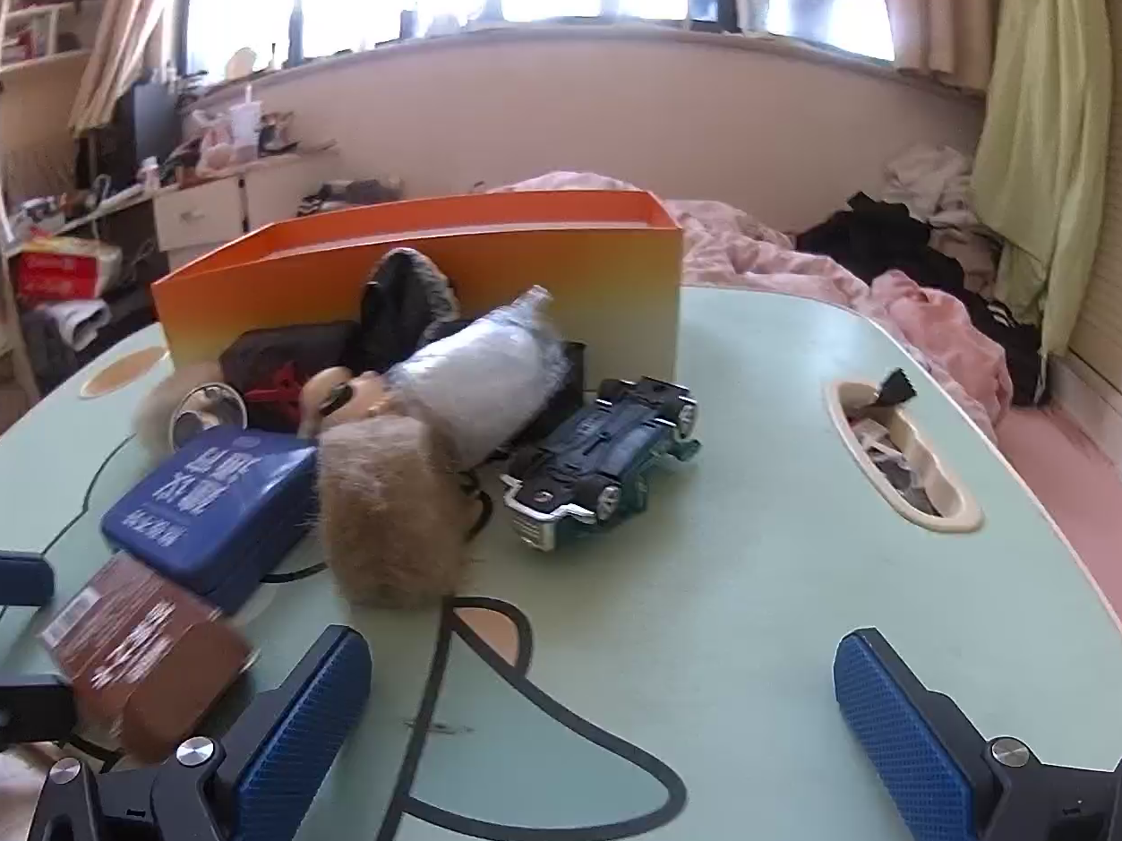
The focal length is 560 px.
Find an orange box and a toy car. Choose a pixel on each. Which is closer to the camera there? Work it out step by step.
Orange box: at (529, 257), depth ≈ 18.9 cm
Toy car: at (603, 456), depth ≈ 14.6 cm
Comparison: 14.6 < 18.9
Closer: toy car
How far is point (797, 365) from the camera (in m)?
0.257
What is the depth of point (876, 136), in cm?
107.2
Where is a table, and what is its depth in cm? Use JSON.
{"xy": [739, 628], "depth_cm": 12.8}
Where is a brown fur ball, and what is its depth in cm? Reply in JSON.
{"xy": [389, 519], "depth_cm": 11.6}
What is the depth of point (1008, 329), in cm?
83.2
